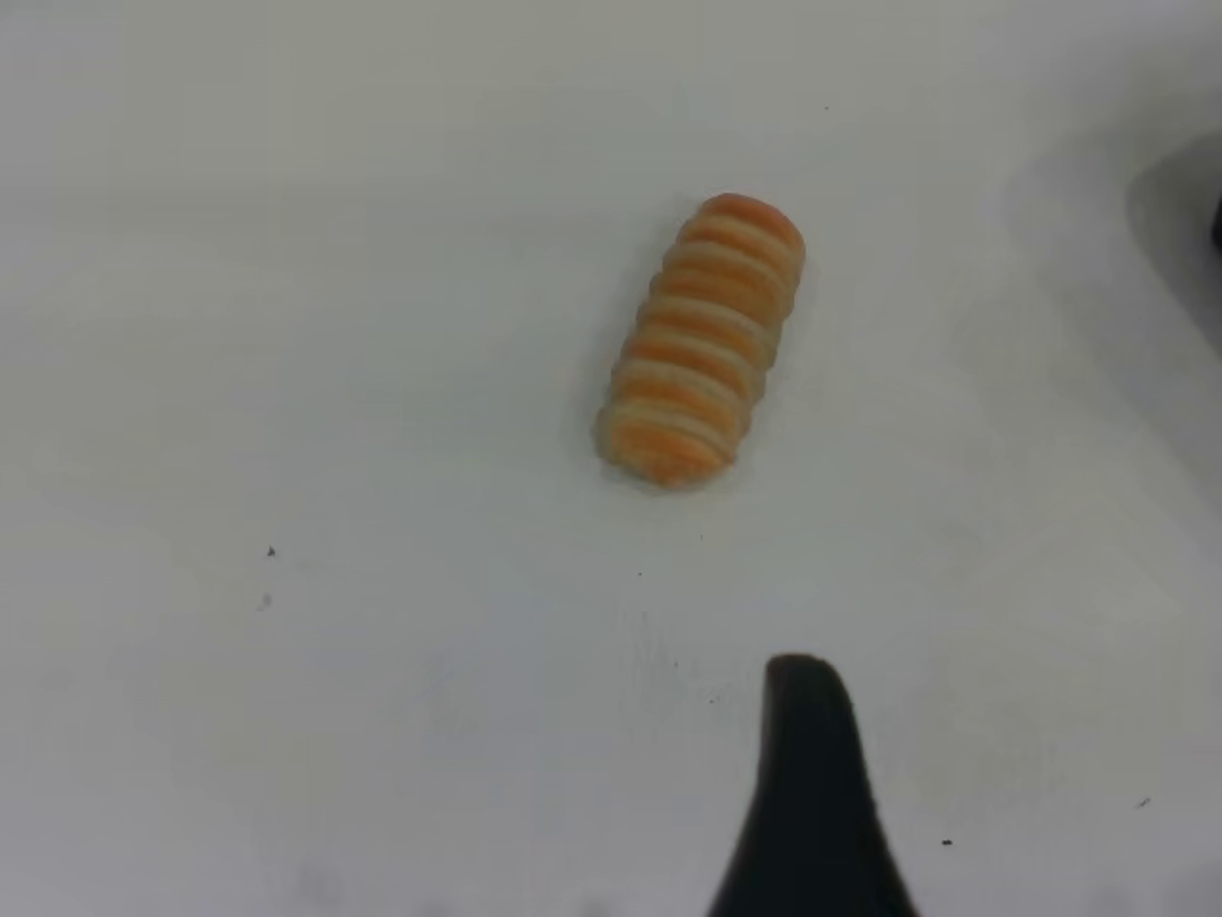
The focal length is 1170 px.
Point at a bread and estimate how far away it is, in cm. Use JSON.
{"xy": [701, 342], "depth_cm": 50.6}
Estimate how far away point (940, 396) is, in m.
0.553
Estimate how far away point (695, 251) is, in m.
0.529
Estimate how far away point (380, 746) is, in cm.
46.5
